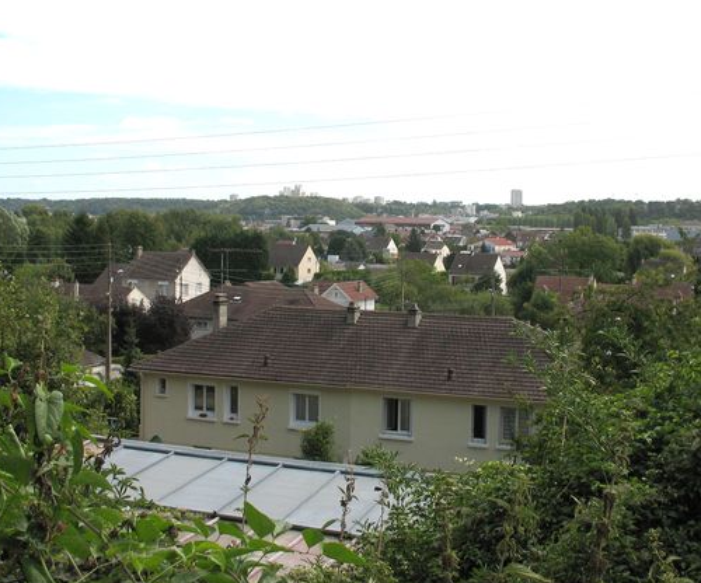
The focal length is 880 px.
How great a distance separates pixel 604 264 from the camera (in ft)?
185

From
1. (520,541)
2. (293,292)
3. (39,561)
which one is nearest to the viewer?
(39,561)

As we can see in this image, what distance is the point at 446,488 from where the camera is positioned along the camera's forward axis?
14.1 feet

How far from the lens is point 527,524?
309 centimetres

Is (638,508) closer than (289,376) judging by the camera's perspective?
Yes

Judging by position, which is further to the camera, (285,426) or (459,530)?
(285,426)

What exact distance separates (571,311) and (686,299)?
6.21 ft

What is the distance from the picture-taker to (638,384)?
737 cm

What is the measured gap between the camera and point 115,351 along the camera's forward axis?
47790 mm

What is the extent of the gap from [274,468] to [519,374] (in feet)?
38.4

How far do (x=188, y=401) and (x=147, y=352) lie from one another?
21.7 meters

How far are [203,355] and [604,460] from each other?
21.7 metres

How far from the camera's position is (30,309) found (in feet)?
74.7

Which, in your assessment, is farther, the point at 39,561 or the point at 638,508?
the point at 638,508

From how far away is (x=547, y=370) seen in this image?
6.02m

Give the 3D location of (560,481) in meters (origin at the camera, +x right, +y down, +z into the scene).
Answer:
(1.33, 1.21, 5.63)

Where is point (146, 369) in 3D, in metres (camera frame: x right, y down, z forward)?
(-5.95, 2.27, 25.76)

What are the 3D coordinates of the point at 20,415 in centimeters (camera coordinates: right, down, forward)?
(-74, 28, 198)

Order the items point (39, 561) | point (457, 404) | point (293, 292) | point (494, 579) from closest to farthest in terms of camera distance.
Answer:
1. point (39, 561)
2. point (494, 579)
3. point (457, 404)
4. point (293, 292)

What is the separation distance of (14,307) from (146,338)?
83.0ft

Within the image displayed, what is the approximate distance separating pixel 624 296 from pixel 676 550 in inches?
396

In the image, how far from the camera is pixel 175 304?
48.4m

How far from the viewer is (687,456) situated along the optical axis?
18.1 ft
